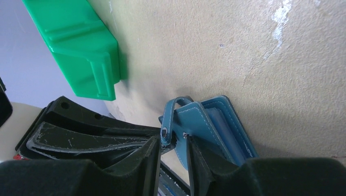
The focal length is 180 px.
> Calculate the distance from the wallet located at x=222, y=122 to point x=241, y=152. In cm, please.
Around 2.4 centimetres, point to point.
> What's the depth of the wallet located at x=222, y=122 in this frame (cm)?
Roughly 12.2 centimetres.
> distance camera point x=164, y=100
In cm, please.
It's roughly 21.2 centimetres from the lens.
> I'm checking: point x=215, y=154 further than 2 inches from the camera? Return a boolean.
true
